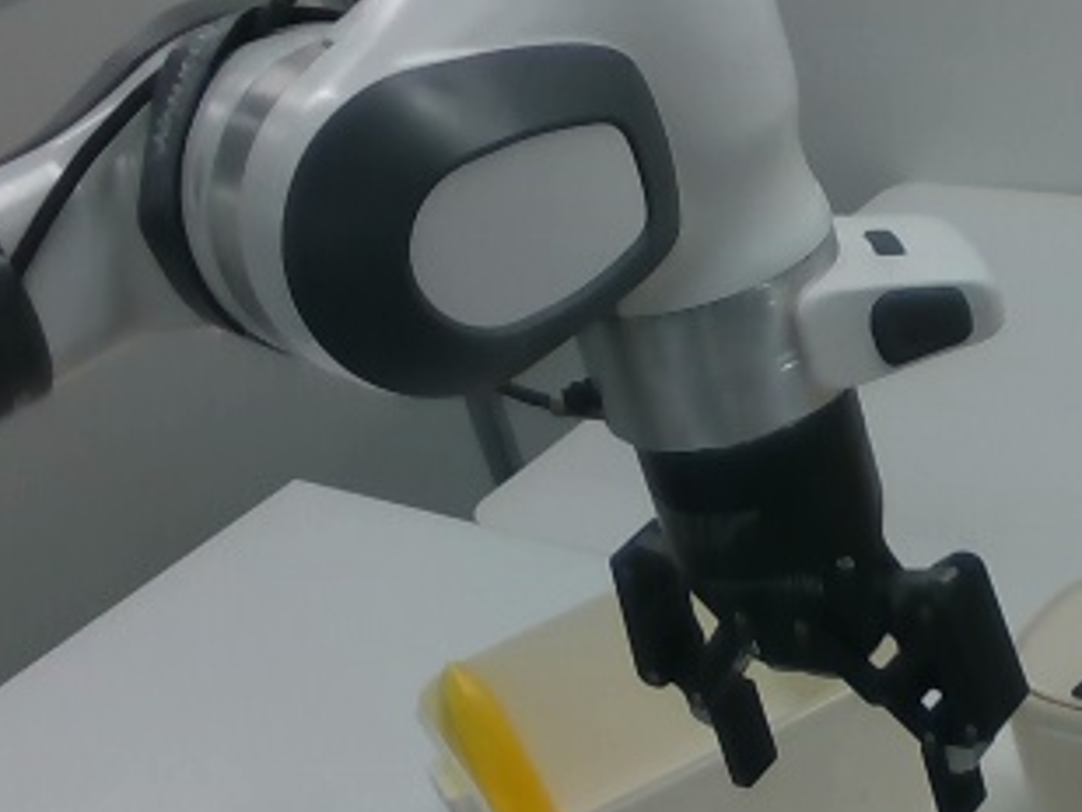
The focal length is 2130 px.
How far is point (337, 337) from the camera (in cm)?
55.6
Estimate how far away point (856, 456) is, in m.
0.68
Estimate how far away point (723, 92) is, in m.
0.60
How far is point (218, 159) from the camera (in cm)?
57.3
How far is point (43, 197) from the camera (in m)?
0.61
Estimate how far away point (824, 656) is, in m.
0.71
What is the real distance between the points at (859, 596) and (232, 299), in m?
0.22
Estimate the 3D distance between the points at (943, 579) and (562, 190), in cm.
19.3
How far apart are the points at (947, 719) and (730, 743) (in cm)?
10.1
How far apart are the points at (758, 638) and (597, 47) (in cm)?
23.3
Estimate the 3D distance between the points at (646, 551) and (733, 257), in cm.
15.9
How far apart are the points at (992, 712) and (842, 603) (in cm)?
6.1
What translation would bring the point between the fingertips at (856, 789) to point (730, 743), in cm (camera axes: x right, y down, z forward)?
-4.6, -1.6, 0.7
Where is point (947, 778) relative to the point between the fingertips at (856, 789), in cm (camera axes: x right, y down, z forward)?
3.1, -0.8, -4.5
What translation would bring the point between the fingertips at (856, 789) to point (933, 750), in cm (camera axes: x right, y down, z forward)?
2.5, -1.8, -5.2
